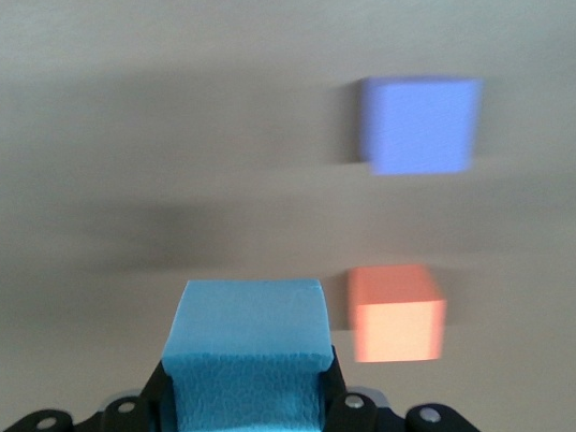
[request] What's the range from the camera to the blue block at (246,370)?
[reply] ~13.5 centimetres
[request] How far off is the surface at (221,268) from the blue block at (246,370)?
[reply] ~25.7 centimetres
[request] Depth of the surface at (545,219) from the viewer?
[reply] ~36.2 centimetres
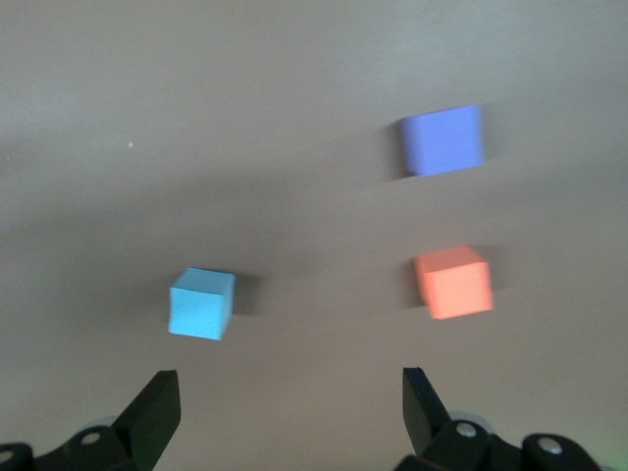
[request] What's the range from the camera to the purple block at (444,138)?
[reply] ~37.3 centimetres
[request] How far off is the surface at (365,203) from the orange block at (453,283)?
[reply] ~13.6 centimetres
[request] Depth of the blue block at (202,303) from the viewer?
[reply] ~43.3 centimetres
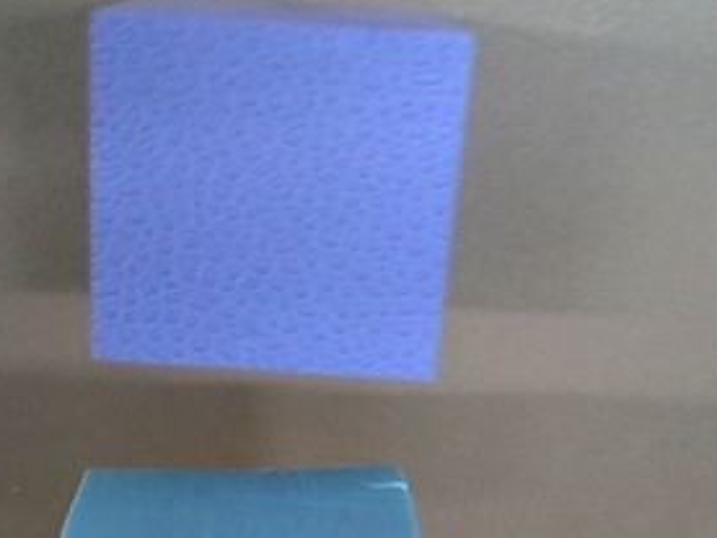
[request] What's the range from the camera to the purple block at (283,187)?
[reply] ~16.2 centimetres
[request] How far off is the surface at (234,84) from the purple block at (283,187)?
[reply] ~1.8 centimetres
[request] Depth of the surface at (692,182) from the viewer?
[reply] ~22.6 centimetres
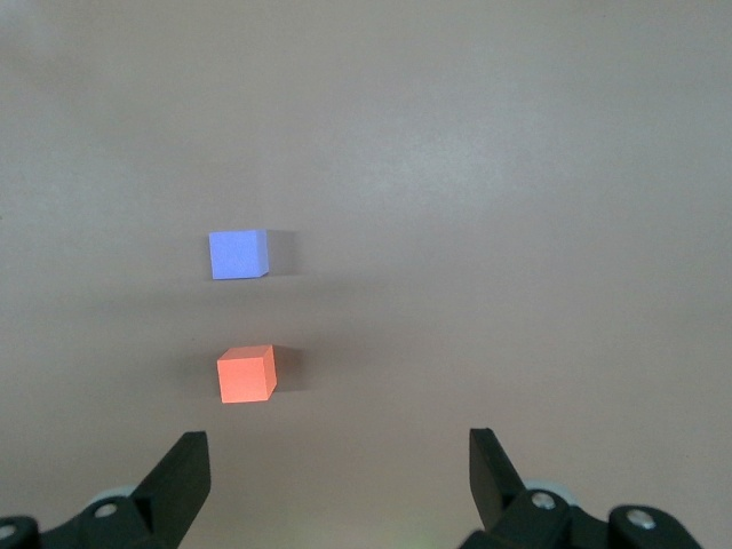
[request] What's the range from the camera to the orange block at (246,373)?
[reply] ~58.6 centimetres
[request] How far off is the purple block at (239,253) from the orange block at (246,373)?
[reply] ~16.0 centimetres
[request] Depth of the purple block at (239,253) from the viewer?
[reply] ~56.0 centimetres
